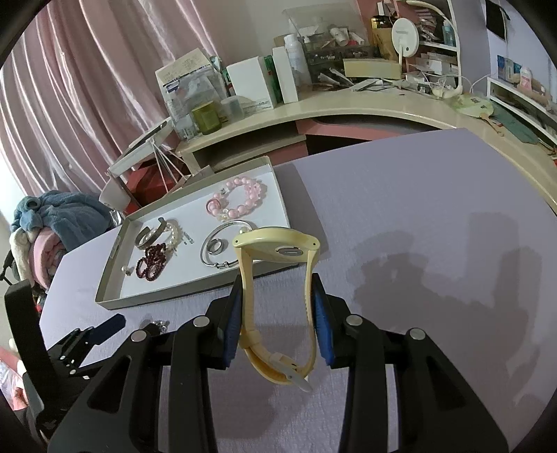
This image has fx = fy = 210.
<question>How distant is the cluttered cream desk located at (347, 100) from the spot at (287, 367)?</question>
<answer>65.8 cm</answer>
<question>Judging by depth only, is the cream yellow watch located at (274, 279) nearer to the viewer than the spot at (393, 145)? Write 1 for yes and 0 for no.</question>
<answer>1</answer>
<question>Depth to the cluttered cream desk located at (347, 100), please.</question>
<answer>53.4 cm</answer>
